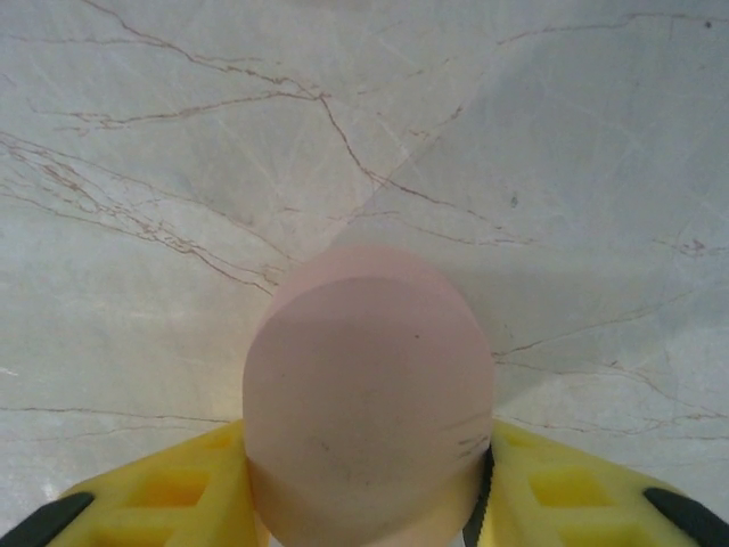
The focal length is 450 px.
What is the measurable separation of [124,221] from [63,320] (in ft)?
0.08

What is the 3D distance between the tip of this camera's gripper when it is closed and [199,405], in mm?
37

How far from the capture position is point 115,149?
0.08 metres

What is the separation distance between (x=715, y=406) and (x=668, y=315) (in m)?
0.03

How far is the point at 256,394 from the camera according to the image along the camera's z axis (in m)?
0.07

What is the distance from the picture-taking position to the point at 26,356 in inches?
3.59

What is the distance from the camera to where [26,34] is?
0.236 feet

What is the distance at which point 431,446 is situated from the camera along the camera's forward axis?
7.5cm

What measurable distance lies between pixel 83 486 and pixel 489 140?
8.5 centimetres

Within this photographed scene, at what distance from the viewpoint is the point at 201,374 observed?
94 millimetres

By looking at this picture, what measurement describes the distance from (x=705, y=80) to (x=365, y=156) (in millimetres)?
61

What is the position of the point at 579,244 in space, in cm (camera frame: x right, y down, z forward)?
(4.3, -0.6, 8.7)

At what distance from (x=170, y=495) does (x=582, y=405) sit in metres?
0.09

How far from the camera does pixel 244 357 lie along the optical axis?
92 mm

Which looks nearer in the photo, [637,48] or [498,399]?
[637,48]

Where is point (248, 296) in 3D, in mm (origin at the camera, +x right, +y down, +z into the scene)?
(-22, 4, 88)

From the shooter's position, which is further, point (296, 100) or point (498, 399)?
point (498, 399)

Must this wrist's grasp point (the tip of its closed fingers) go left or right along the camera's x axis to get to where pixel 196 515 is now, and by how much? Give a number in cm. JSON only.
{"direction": "left", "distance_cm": 2.3}

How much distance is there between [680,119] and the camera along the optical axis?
0.260 ft

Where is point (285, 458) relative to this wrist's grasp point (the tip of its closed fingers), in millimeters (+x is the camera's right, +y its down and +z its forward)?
(-14, -4, -17)

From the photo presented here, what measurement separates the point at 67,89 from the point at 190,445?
6.4cm

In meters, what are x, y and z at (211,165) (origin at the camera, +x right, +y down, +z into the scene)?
(-0.026, -0.019, 0.080)

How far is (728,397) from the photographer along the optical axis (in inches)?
3.94
